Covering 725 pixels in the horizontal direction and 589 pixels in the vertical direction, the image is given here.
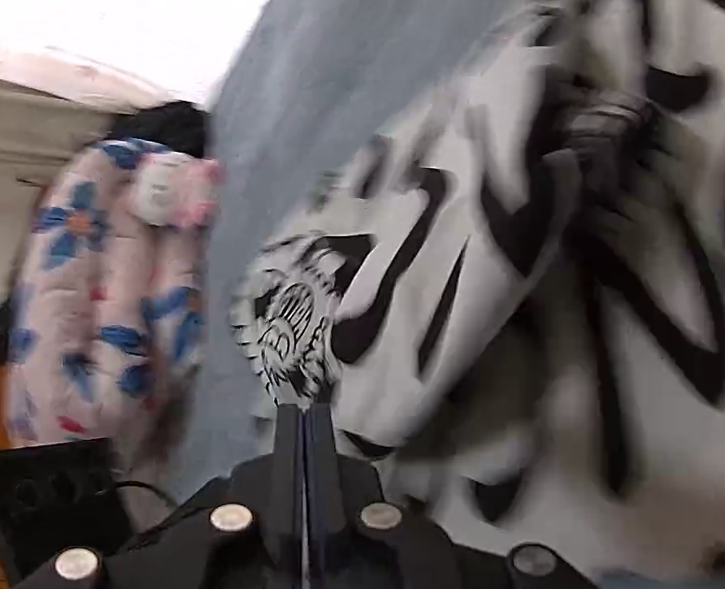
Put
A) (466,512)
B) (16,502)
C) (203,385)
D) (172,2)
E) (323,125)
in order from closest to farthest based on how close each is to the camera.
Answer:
1. (16,502)
2. (466,512)
3. (323,125)
4. (203,385)
5. (172,2)

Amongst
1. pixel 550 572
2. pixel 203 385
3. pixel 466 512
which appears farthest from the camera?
pixel 203 385

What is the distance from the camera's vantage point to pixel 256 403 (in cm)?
60.5

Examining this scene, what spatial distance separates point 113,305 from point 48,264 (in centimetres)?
16.0

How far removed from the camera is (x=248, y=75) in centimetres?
98.5

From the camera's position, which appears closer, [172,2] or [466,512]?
[466,512]

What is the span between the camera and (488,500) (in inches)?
8.43

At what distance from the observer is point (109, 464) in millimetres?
235

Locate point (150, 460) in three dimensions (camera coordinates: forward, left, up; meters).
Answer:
(1.093, 0.511, -0.414)

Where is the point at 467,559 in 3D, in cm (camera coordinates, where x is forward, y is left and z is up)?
(7.2, -1.8, -4.3)

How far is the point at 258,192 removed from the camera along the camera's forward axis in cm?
74.6

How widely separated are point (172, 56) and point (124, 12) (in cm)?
19.6

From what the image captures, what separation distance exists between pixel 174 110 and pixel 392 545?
1.415 m

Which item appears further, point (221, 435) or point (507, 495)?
point (221, 435)

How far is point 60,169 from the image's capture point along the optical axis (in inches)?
60.10

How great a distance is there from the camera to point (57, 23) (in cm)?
103.9

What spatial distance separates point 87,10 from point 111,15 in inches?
2.93

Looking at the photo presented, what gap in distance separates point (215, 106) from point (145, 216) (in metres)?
0.432

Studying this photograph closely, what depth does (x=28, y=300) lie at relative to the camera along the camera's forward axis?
0.806 meters

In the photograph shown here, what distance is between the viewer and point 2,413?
1.153 m

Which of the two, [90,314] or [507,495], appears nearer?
[507,495]

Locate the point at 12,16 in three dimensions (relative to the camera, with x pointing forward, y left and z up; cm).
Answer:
(97.2, 95.9, 79.1)

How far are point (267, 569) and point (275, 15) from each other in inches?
41.26
